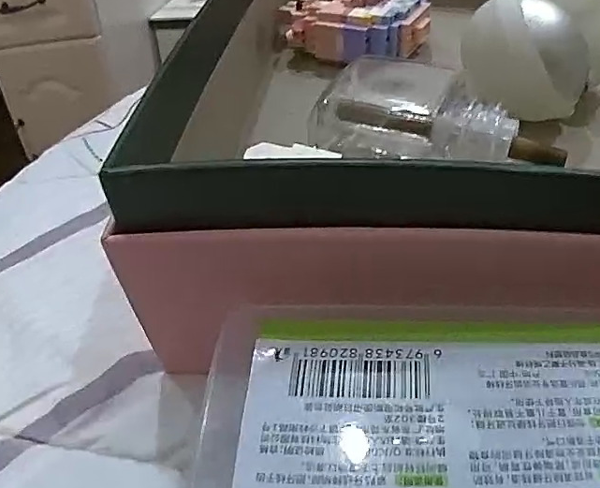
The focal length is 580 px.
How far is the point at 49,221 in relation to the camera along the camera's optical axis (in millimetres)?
184

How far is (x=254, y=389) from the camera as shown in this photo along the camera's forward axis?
0.322 feet

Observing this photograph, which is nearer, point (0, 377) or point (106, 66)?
point (0, 377)

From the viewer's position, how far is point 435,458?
8.2 cm

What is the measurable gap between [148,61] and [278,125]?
3.229 feet

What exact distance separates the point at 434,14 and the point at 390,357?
0.718 feet

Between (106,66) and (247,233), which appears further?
(106,66)

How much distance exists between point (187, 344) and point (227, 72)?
8.8 cm

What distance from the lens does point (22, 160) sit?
59.63 inches

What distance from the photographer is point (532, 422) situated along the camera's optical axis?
82mm

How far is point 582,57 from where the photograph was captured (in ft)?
0.57

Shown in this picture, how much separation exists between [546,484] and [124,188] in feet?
0.29

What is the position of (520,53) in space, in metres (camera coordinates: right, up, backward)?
(0.066, 0.062, -0.166)

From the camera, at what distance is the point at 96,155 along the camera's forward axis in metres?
0.21

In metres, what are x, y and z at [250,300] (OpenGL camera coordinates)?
(-0.010, -0.011, -0.115)

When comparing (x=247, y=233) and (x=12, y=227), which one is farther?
(x=12, y=227)

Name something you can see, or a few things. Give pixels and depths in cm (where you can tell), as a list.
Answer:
- clear plastic box [451,465]
- pink storage box [367,278]: 10.6 cm

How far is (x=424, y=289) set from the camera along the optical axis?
10.7 cm
